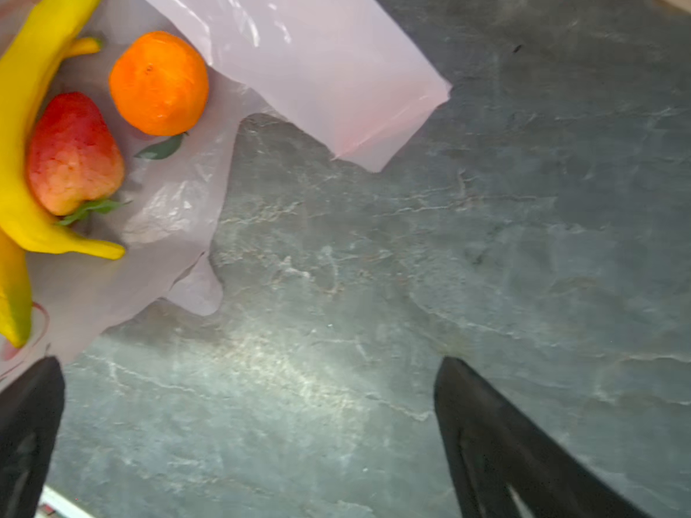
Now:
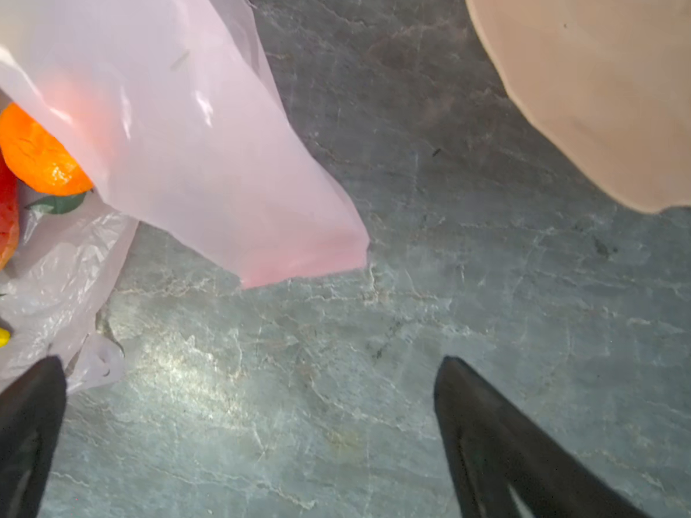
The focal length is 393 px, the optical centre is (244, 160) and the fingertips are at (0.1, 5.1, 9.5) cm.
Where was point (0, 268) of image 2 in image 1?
[118, 184]
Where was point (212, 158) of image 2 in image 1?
[291, 18]
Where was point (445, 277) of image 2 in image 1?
[545, 175]
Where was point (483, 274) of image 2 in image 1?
[589, 167]
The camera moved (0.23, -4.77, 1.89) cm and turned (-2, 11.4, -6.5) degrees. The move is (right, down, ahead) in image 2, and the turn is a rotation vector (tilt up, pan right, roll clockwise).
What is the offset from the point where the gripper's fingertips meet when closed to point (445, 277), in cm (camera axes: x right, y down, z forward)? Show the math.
Match in image 1: (545, 175)
Lens distortion: small, but non-square pixels can throw off triangulation
Estimated depth ≈ 22.9 cm
Right of the camera ≈ 11.7 cm
Down from the camera ≈ 6.4 cm
From the fingertips = (right, down, depth) − fingertips = (11.7, 6.4, 22.9) − (0.1, 5.1, 9.5) = (11.6, 1.3, 13.4) cm
Between the fingers? no
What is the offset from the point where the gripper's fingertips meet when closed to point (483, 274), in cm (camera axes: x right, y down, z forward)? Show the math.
Match in image 1: (589, 167)
Lens distortion: small, but non-square pixels can throw off triangulation
Estimated depth ≈ 22.9 cm
Right of the camera ≈ 13.9 cm
Down from the camera ≈ 6.2 cm
From the fingertips = (right, down, depth) − fingertips = (13.9, 6.2, 22.9) − (0.1, 5.1, 9.5) = (13.8, 1.1, 13.4) cm
Between the fingers? no
